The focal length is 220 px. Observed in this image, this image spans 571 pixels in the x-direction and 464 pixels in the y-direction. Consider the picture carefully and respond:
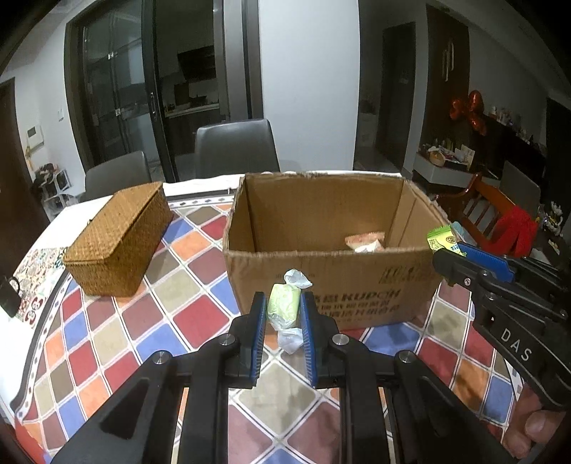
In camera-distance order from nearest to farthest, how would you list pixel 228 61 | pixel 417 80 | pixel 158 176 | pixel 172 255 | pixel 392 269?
pixel 392 269 → pixel 172 255 → pixel 228 61 → pixel 158 176 → pixel 417 80

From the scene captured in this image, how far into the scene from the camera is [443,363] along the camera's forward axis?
205mm

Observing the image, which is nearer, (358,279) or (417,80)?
(358,279)

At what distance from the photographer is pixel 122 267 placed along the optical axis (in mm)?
285

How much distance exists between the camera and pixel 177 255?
386 millimetres

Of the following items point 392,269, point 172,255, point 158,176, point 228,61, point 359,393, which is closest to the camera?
point 359,393

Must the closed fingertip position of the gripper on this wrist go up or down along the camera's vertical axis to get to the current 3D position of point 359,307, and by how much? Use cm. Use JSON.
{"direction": "down", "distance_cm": 3.6}

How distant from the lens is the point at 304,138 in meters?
1.286

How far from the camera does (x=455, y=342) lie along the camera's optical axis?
22.4cm

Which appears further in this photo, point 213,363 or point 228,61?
point 228,61

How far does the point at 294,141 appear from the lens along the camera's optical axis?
1295 mm

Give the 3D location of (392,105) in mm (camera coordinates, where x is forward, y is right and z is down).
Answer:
(2413, 1573, -1978)

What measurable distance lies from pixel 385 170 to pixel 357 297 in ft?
9.178

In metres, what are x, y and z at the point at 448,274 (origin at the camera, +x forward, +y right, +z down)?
(0.115, 0.111, 0.021)

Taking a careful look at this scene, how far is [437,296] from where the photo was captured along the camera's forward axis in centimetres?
29.0

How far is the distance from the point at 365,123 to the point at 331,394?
366.2 centimetres

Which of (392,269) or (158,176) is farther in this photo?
(158,176)

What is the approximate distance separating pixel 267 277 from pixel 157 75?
65.64 inches

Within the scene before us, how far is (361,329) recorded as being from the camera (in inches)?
10.48

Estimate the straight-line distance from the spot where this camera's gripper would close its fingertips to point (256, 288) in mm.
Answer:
67

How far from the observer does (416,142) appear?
2.010m

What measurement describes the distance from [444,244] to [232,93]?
61.30 inches

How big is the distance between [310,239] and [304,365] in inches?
7.43

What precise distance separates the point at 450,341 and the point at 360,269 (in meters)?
0.224

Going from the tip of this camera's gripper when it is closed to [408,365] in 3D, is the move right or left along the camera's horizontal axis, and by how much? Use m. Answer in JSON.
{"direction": "right", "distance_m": 0.045}

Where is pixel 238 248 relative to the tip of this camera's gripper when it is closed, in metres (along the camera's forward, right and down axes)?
(0.091, -0.045, -0.028)

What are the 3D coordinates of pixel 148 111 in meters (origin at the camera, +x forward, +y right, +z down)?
(1.117, -0.935, -0.919)
